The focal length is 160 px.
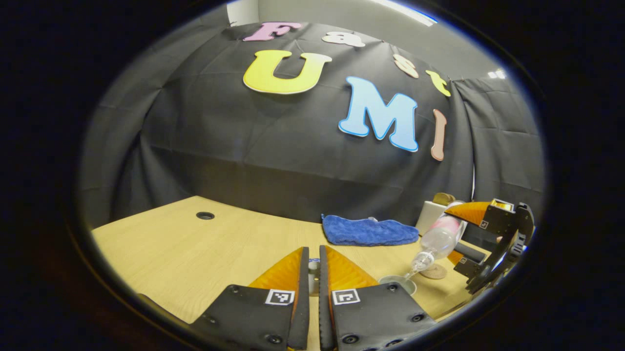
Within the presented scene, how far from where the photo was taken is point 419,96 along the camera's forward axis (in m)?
0.585

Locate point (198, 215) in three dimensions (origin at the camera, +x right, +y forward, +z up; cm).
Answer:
(-33.8, 36.1, -11.9)

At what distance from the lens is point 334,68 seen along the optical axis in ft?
1.786

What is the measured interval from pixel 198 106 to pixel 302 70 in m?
0.454

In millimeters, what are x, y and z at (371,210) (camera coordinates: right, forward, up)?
(241, 597, -141)

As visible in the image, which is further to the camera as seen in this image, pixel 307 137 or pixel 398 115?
pixel 398 115

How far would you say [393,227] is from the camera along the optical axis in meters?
0.535

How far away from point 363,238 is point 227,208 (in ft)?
1.545

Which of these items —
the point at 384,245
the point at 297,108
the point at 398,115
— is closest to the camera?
the point at 384,245

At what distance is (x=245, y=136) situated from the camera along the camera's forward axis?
0.495 m

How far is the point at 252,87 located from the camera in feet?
1.510

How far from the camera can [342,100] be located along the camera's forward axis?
0.553m

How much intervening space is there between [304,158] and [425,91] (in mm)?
853

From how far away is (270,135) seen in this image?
1.685ft

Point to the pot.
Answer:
(405, 285)

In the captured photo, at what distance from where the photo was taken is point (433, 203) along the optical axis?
516mm

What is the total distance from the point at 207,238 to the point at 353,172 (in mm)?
526
